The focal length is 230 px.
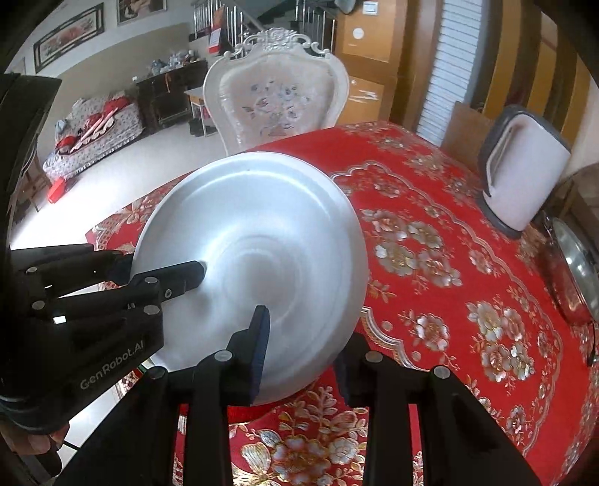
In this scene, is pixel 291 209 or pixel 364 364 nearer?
pixel 364 364

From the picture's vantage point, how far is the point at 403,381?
0.061m

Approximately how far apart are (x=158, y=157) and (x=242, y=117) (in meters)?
1.812

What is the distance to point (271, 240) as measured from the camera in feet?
0.470

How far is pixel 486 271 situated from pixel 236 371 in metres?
0.367

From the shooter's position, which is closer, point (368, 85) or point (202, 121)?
point (368, 85)

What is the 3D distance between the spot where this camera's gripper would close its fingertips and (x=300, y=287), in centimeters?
1.7

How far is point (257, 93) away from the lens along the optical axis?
0.616 meters

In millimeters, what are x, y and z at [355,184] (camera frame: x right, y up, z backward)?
(98, 117, -368)

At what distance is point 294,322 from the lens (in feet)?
0.411

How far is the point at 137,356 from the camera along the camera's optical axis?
0.063 m

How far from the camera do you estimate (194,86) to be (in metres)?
2.246

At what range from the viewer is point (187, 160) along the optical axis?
5.920ft

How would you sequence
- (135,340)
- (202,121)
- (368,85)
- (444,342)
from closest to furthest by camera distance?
(135,340) → (444,342) → (368,85) → (202,121)

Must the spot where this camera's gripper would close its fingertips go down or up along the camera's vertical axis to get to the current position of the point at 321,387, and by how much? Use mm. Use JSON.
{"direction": "down", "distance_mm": 85}

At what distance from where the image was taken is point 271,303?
13.8cm

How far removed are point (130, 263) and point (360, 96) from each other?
1199mm

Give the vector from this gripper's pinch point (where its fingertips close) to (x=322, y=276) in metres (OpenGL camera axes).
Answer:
(0.012, 0.025, 0.010)

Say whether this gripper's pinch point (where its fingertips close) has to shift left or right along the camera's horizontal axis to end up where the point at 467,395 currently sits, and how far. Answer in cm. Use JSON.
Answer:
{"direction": "right", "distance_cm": 5.4}

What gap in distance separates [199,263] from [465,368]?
0.286 m

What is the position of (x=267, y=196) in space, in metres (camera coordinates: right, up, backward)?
(-0.017, 0.034, -0.133)

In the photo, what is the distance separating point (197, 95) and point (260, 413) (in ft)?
8.446

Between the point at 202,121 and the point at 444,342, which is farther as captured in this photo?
the point at 202,121

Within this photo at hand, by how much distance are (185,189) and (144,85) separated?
10.429 feet

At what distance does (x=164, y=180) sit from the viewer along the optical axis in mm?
1627

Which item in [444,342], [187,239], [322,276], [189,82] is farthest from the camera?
[189,82]

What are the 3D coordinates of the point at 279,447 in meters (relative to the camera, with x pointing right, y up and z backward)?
(-0.015, -0.168, -0.147)
